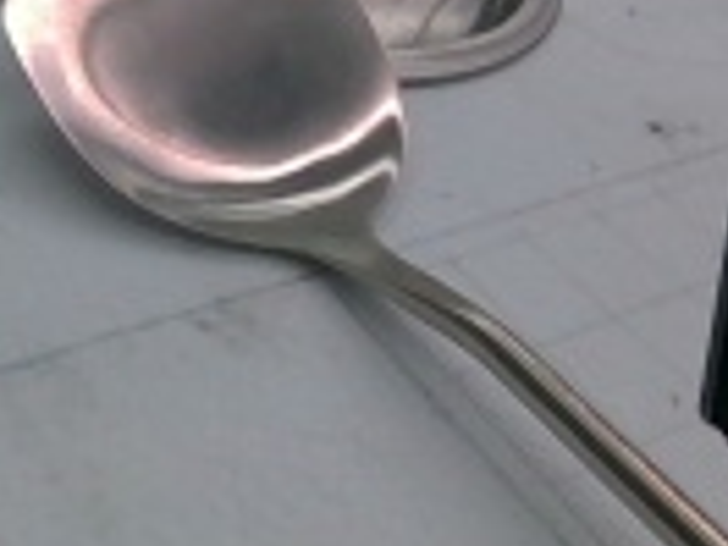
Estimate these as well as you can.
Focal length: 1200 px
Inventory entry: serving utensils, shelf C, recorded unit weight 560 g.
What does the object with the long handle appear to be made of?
It appears to be made of polished metal.

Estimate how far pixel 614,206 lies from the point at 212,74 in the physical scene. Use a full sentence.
A straight line from the point at 212,74 to pixel 614,206 would be 8.9 centimetres long.

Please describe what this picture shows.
The picture shows a shiny ladle-like utensil lying on a grey surface marked with thin lines, with part of a rounded metallic object behind it and a dark object at the right edge.

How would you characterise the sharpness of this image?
The image is rather soft and blurry, with little fine detail.

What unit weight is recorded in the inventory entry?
The recorded unit weight is 560 g.

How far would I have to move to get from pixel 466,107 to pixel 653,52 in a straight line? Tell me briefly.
Pixel 466,107 and pixel 653,52 are 6.8 centimetres apart.

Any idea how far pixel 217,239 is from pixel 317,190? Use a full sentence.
The segment joining pixel 217,239 and pixel 317,190 has a length of 2.6 centimetres.

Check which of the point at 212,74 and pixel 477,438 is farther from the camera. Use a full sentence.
Of the point at 212,74 and pixel 477,438, the one with the larger depth is the point at 212,74.

